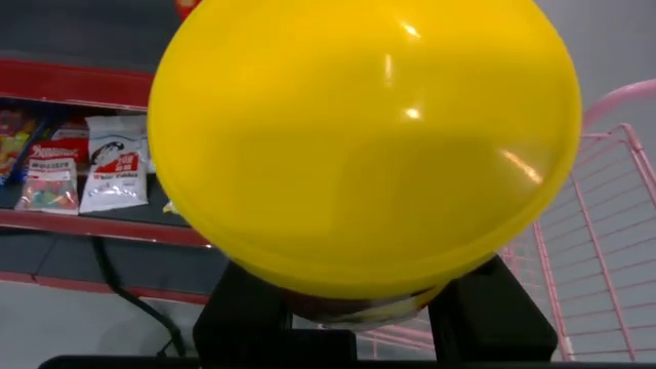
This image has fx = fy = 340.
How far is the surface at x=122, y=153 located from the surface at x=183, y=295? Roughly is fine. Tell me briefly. The distance from the surface at x=122, y=153 to the surface at x=183, y=295 is 51 cm.
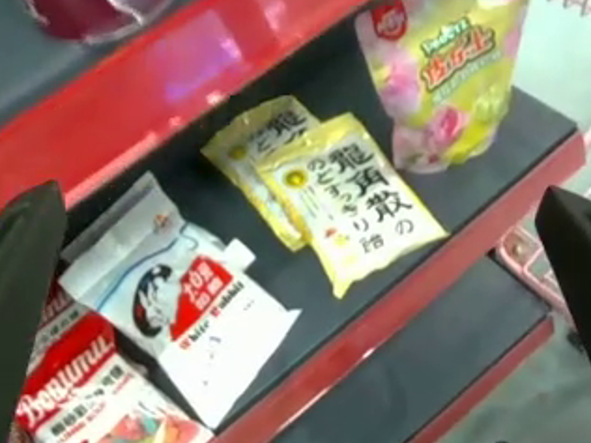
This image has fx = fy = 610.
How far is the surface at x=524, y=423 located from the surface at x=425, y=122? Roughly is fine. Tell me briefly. The distance from the surface at x=524, y=423 to the surface at x=425, y=122 is 65 cm.
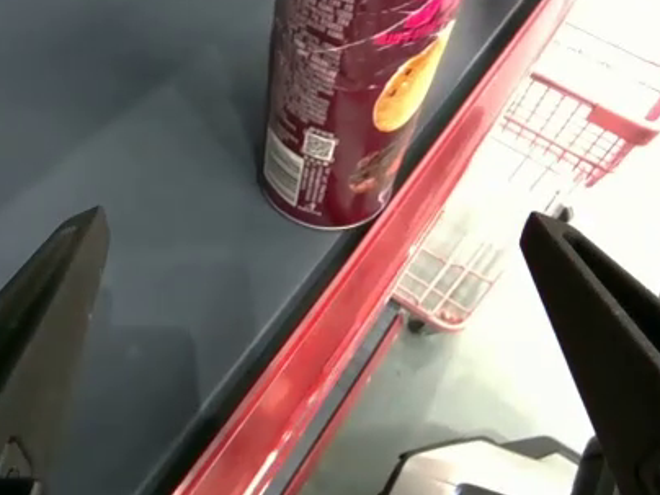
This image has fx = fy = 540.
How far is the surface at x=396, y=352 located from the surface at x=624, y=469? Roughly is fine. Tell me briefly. The distance from the surface at x=396, y=352 to the surface at x=624, y=469 is 117 cm.
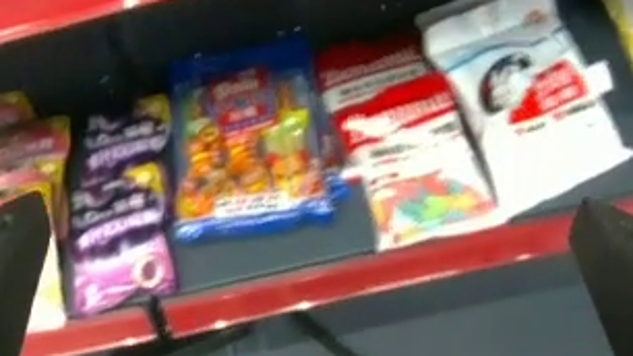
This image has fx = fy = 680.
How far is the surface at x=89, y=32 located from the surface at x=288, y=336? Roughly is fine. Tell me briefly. The distance from the surface at x=89, y=32 to the surface at x=288, y=336 is 54 cm.
